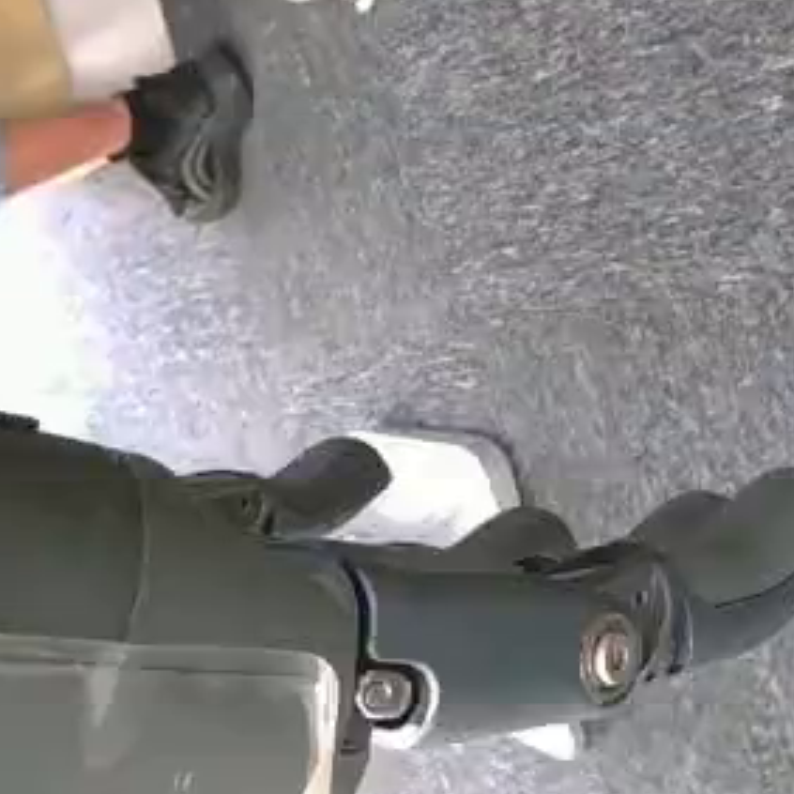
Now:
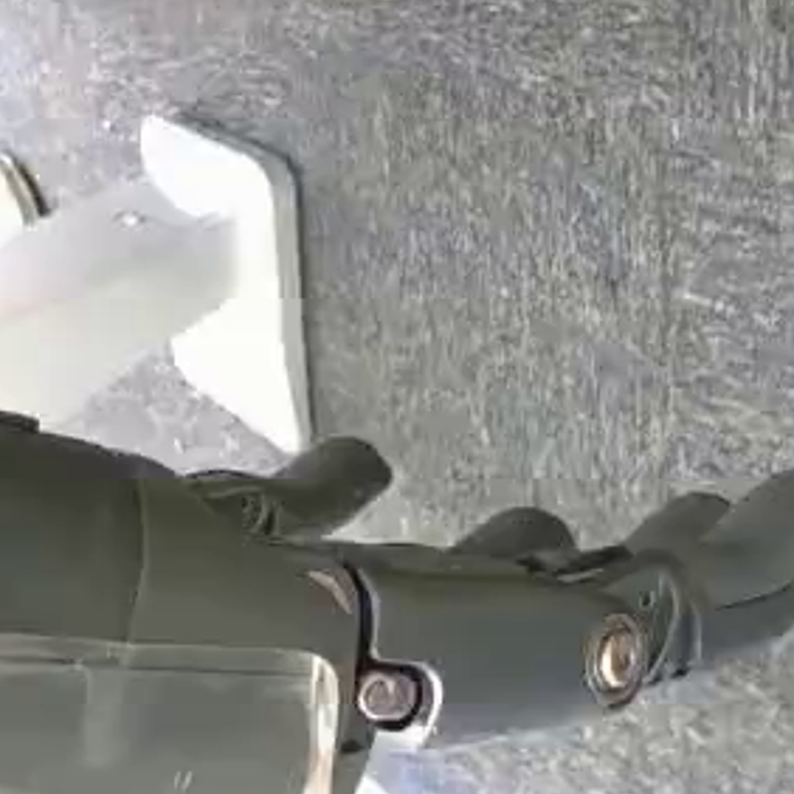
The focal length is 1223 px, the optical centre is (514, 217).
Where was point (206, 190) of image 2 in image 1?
[421, 493]
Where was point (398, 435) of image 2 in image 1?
[679, 712]
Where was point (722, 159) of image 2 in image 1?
out of view
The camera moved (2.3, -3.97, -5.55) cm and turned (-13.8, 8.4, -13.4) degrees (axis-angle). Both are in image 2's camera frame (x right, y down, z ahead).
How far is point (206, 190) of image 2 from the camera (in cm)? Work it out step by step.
In image 1: (421, 493)
Lens distortion: small
Without the rotation = (421, 493) rotated by (13.8, -8.4, 13.4) degrees = (214, 149)
Shift in y = 149 - 190 = -41 px
Pixels from centre = 149 - 217 = -68 px
Depth = (focal length · move down - pixels from centre · move ahead) / shift = (1223 · (-3.97) - (-68) · (-5.55)) / (-41) = (-4855.31 - 377.4) / (-41) = -5232.71 / (-41) = 127.6 cm
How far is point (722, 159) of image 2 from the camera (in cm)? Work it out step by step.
In image 1: out of view, so can't triangulate
Depth ≈ 79.2 cm
